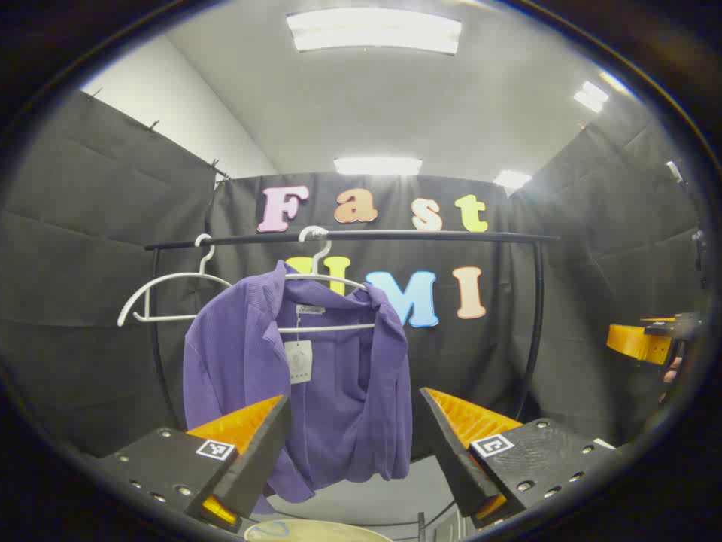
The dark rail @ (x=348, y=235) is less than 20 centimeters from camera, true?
no
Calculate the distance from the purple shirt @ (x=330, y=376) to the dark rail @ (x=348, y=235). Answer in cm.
31.8
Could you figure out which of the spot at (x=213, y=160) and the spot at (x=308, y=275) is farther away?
spot at (x=213, y=160)
